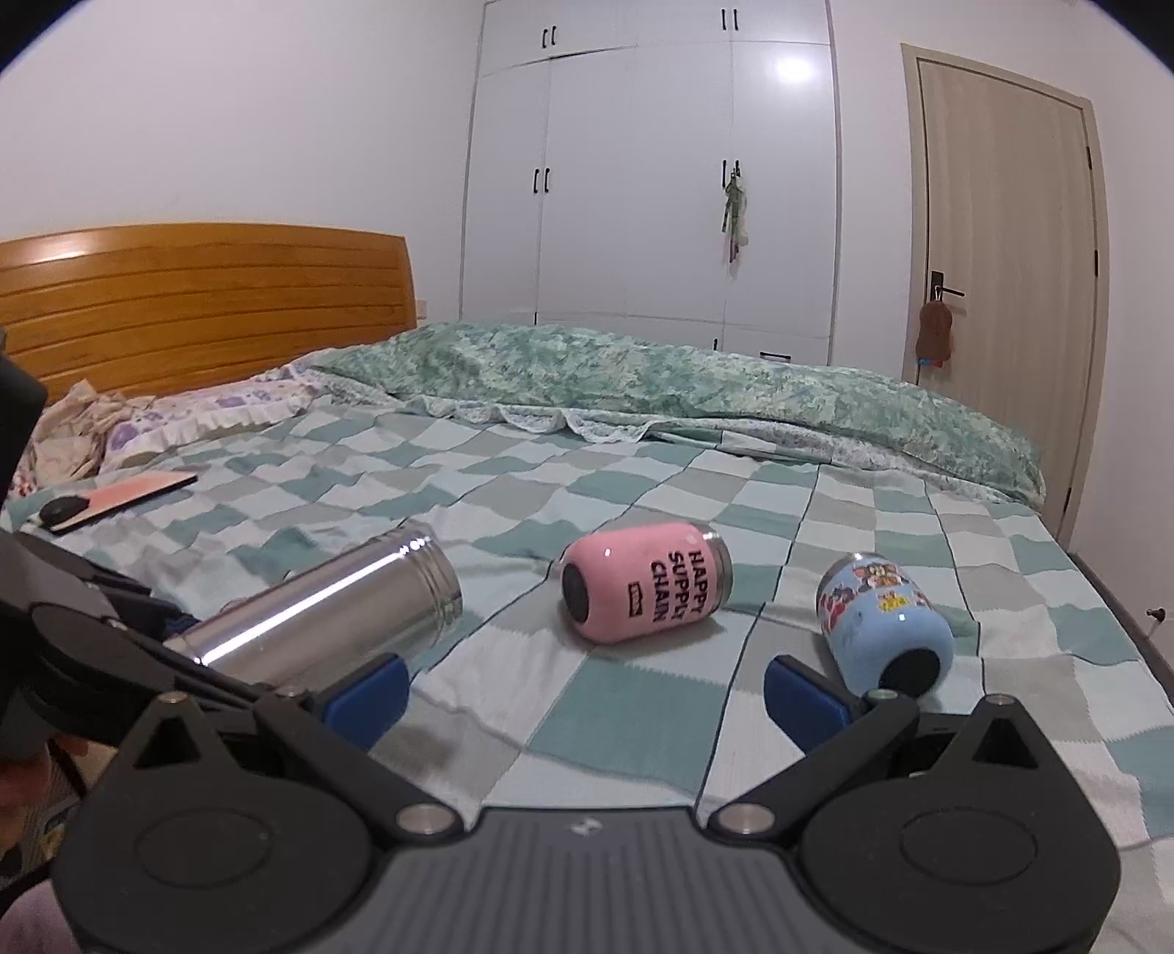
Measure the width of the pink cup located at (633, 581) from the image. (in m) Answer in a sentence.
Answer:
The pink cup located at (633, 581) has a width of 0.077 meters.
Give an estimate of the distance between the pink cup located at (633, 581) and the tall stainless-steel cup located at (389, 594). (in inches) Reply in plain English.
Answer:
Straight-line distance, the pink cup located at (633, 581) to the tall stainless-steel cup located at (389, 594): 7.3 inches.
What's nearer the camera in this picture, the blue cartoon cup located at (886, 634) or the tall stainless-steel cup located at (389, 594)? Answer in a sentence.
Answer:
The blue cartoon cup located at (886, 634) and the tall stainless-steel cup located at (389, 594) differ in depth, and the closer of them is the tall stainless-steel cup.
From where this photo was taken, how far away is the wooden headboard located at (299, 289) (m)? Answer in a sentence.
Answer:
Relative to the camera, the wooden headboard located at (299, 289) sits at a depth of 1.511 meters.
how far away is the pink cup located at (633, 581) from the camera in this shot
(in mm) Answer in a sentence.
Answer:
The pink cup located at (633, 581) has a depth from the camera of 364 millimeters.
